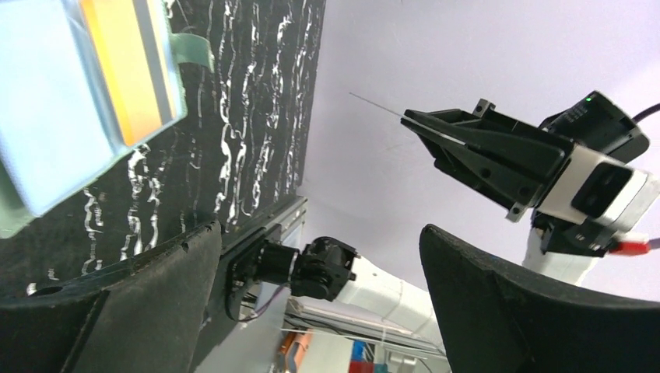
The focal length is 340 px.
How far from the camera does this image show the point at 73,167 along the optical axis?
0.605 ft

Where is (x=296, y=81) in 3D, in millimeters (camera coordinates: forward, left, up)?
(584, 48, 189)

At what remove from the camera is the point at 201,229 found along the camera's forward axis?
0.132 meters

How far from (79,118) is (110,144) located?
0.092ft

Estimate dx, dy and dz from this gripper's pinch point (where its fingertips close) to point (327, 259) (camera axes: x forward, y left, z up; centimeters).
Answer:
(33.9, -0.7, -8.3)

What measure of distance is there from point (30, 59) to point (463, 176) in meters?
0.317

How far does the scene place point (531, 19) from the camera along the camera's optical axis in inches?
25.41

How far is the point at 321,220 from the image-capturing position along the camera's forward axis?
31.93 inches

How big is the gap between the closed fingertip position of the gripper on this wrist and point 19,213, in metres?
0.150

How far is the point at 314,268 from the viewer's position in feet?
1.579

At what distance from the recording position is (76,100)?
178 mm

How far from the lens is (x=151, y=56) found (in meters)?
0.222

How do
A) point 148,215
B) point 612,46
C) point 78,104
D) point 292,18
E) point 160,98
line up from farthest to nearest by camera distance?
point 612,46, point 292,18, point 148,215, point 160,98, point 78,104

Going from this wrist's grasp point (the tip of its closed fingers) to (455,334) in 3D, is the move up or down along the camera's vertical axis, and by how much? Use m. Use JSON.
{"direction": "down", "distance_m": 0.029}

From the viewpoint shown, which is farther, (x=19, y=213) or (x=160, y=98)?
(x=160, y=98)

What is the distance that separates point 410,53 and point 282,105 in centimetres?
32.8

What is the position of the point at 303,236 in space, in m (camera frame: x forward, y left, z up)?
(0.833, 0.051, -0.116)

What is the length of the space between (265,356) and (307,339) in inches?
6.16

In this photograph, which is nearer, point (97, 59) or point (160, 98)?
point (97, 59)

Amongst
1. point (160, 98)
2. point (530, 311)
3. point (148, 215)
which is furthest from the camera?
point (148, 215)

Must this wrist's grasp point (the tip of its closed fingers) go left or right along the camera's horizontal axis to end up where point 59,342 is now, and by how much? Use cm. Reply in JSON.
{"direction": "left", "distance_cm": 4.5}

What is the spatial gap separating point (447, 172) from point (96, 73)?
0.296 metres

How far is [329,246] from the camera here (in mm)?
511

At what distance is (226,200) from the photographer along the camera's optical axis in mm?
402

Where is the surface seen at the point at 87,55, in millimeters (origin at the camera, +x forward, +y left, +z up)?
(179, 127, 72)

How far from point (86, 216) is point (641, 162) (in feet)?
2.803

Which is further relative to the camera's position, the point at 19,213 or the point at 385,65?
the point at 385,65
